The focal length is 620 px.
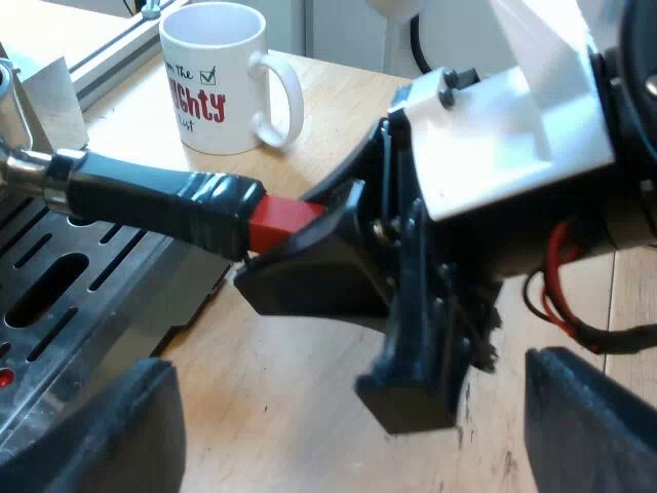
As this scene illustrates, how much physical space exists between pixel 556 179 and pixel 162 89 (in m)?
0.51

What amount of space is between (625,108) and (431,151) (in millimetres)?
51

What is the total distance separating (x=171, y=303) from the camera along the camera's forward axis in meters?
0.35

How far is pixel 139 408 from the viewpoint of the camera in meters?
0.10

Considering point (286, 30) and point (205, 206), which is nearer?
point (205, 206)

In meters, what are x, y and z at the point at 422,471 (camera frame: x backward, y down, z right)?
(-0.325, 0.109, 0.044)

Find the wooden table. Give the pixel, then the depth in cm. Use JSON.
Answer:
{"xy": [286, 411], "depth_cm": 34.8}

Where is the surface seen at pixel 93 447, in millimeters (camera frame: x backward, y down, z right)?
(-85, 25, -33)

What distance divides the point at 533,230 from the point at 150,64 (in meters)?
0.55

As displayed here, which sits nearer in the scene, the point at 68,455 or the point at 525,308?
the point at 68,455

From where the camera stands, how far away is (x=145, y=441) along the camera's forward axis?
101 mm

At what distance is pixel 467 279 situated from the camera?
0.20 metres

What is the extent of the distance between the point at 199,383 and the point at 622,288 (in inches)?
11.22

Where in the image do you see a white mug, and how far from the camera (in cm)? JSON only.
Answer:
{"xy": [215, 77], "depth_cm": 46.9}

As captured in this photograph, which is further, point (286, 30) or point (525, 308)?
point (286, 30)

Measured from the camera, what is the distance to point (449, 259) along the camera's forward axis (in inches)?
7.35

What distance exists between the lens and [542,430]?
0.11m

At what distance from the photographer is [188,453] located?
12.92 inches

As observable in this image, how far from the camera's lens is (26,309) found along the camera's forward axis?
1.073 feet
